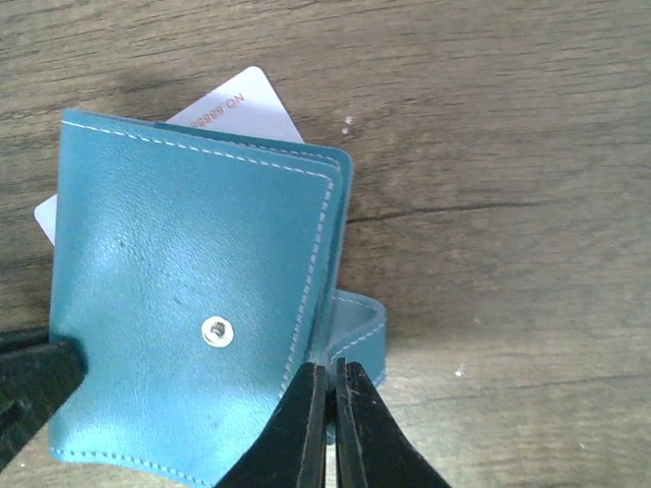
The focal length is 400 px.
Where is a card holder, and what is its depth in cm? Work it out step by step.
Location: (199, 238)
Endpoints: (52, 293), (383, 311)
Size in pixels = sqrt((383 - 52)**2 + (311 - 293)**2) = 331 px
Real size ~ 9.4 cm
Distance = focal length * real size / size in pixels = 400 * 9.4 / 331 = 11.4 cm
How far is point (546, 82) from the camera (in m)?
0.11
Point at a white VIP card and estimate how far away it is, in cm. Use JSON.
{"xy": [242, 107], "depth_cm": 11.9}
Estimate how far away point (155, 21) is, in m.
0.12
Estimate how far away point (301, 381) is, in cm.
8.1
